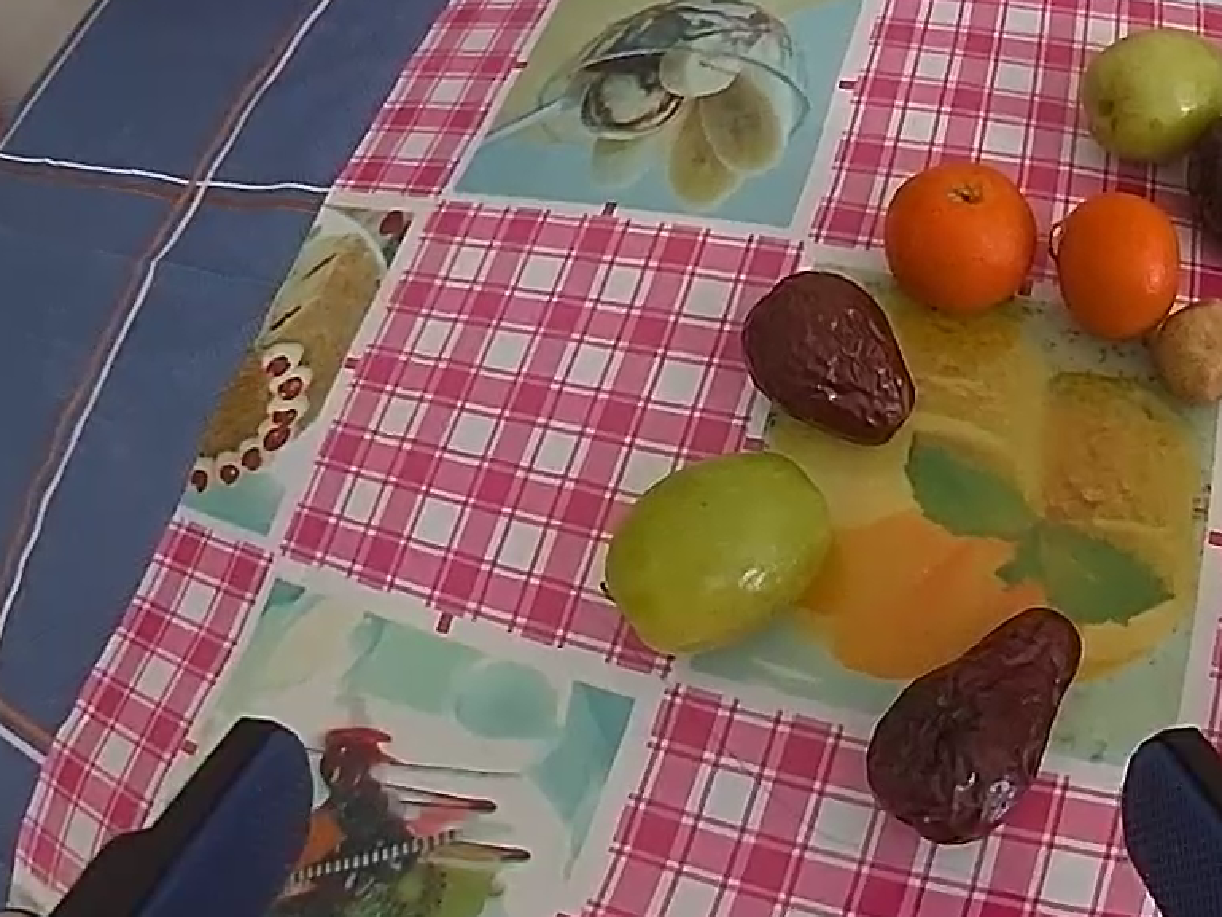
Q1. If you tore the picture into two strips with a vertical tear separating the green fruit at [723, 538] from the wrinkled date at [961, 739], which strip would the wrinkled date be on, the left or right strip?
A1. right

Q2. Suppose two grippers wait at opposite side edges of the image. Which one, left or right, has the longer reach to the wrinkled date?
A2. left

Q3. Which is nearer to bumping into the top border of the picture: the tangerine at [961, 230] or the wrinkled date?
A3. the tangerine

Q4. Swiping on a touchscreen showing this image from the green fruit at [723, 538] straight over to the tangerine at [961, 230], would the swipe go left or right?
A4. right

